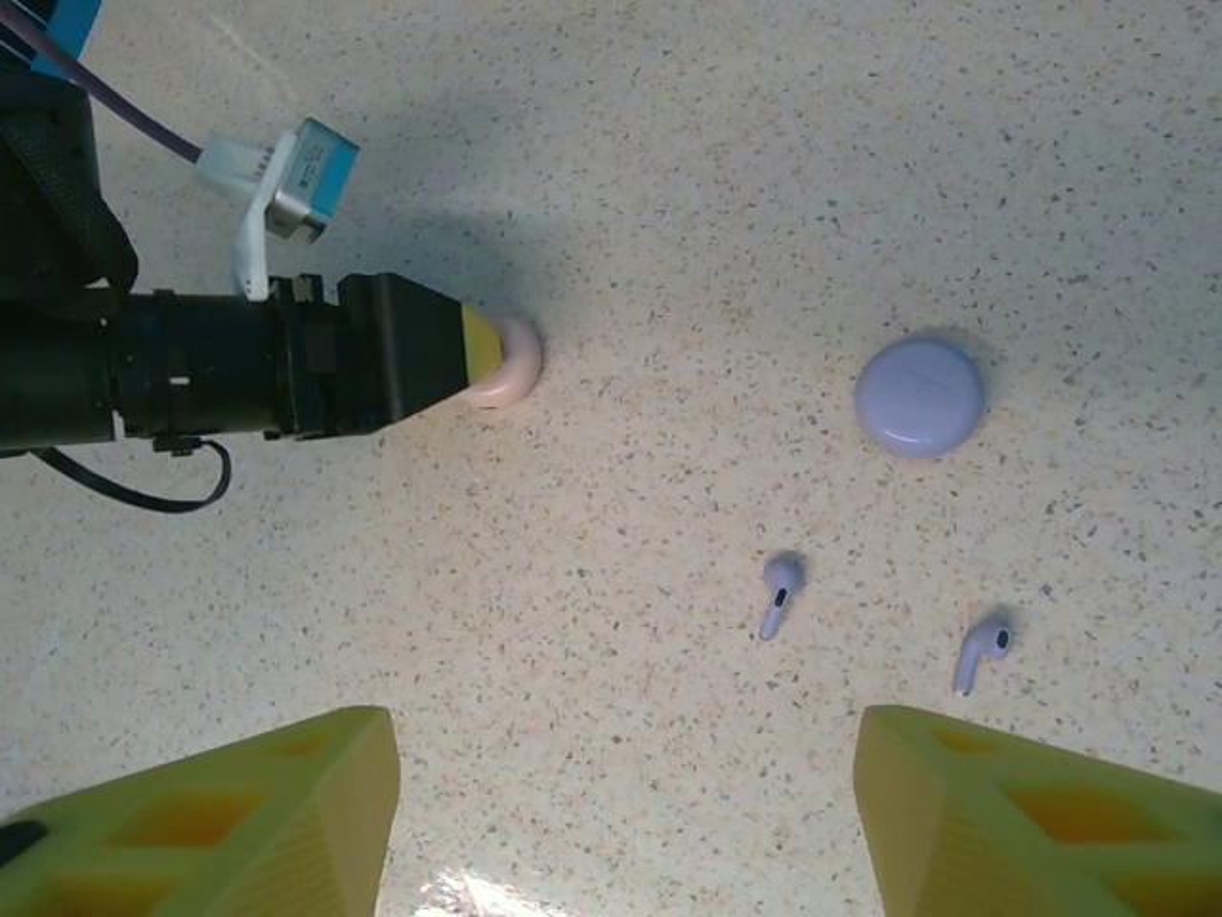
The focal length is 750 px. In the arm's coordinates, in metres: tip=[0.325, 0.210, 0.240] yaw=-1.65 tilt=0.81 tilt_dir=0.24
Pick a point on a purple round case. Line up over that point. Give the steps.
Purple round case: at (921, 396)
Spot straight below the gripper: (802, 707)
Gap right in the picture ~ 0.058 m
Gap up in the picture ~ 0.117 m
Picture right, in the arm's axes = (cos(yaw), sin(yaw)) = (cos(-1.65), sin(-1.65)) = (-0.079, -0.997)
Picture up, in the arm's axes = (-sin(yaw), cos(yaw)) = (0.997, -0.079)
Move = gap right * picture right + gap up * picture up = 0.058 * (-0.079, -0.997) + 0.117 * (0.997, -0.079) = (0.112, -0.067) m
Target = tip + move = (0.325, 0.210) + (0.112, -0.067) = (0.437, 0.143) m
Length of the move = sqrt(0.112**2 + (-0.067)**2) = 0.131 m
Already lined up (within 0.02 m)? 0.131 >= 0.02, so no
